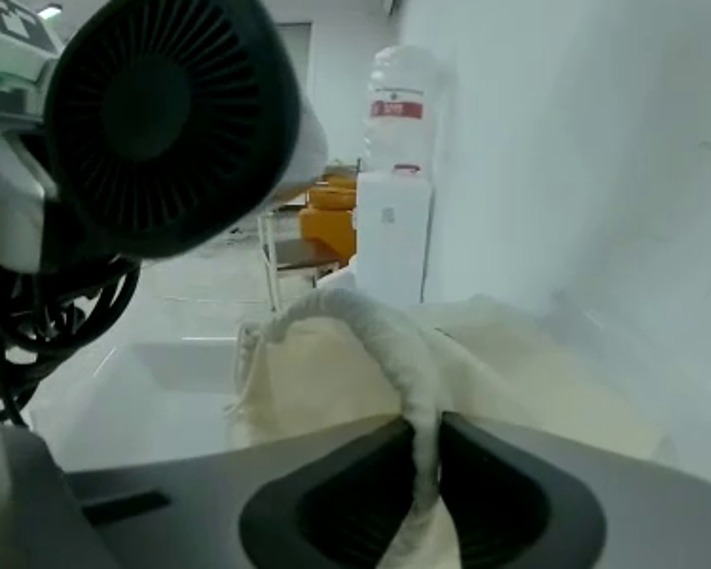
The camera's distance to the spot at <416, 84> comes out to 90.5 centimeters.
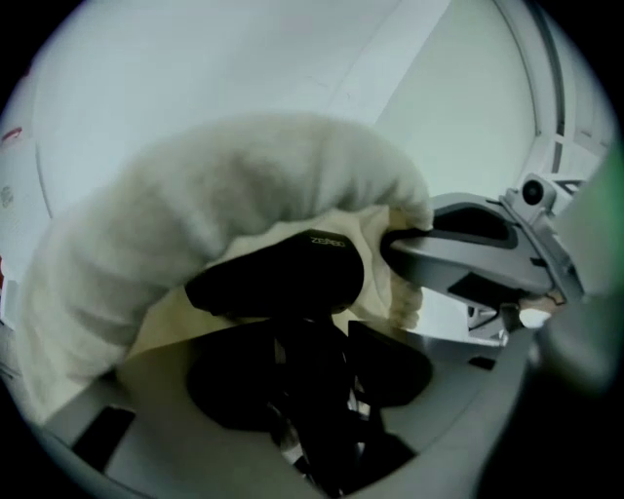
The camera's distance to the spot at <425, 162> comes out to 43.9 centimeters.
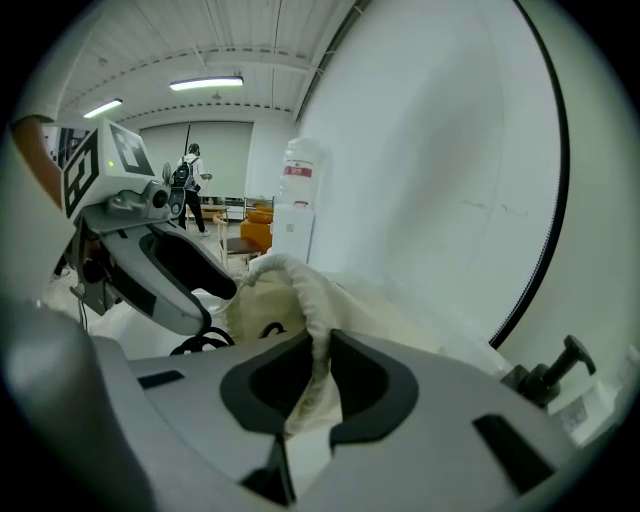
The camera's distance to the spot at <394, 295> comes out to 36.2 centimeters.
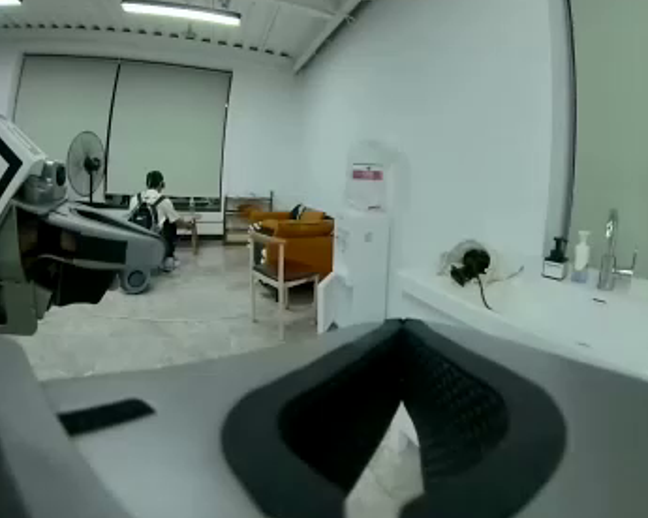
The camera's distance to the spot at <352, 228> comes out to 181.2 centimeters.
